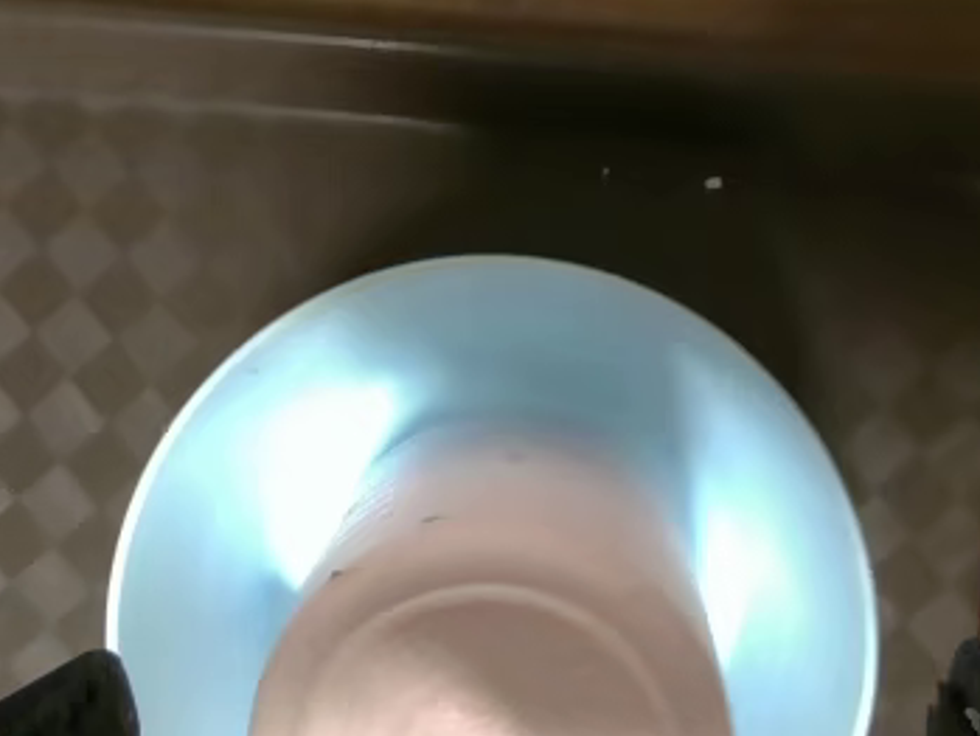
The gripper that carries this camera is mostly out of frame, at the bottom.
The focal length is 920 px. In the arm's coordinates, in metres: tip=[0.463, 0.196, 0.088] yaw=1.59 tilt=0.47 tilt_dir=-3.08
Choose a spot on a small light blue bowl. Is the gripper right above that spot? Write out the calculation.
Small light blue bowl: at (487, 338)
Going straight down, the gripper lands at: (519, 715)
Gap right in the image: about -0.006 m
Gap up in the image: about 0.046 m
Image right, in the arm's axes = (cos(yaw), sin(yaw)) = (cos(1.59), sin(1.59)) = (-0.019, 1.000)
Image up, in the arm's axes = (-sin(yaw), cos(yaw)) = (-1.000, -0.019)
Move = gap right * image right + gap up * image up = -0.006 * (-0.019, 1.000) + 0.046 * (-1.000, -0.019) = (-0.046, -0.007) m
Target = tip + move = (0.463, 0.196) + (-0.046, -0.007) = (0.417, 0.189) m
Distance to move = sqrt((-0.046)^2 + (-0.007)^2) = 0.047 m
Lined up (within 0.02 m)? 0.047 >= 0.02, so no
